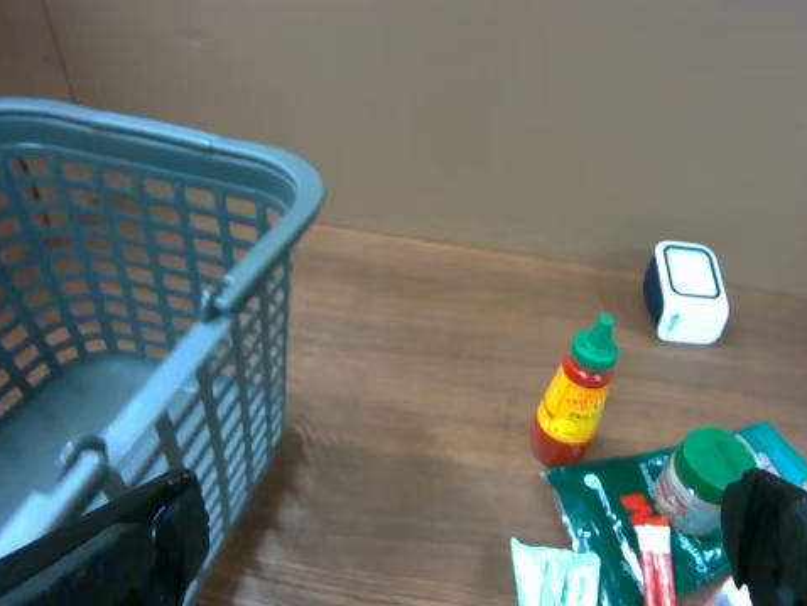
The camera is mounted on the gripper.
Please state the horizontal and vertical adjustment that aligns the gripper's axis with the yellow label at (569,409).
Right 3.5 in, down 9.4 in.
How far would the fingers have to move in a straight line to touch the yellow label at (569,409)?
16.7 in.
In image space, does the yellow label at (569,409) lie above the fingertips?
Yes.
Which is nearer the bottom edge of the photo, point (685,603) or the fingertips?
Point (685,603).
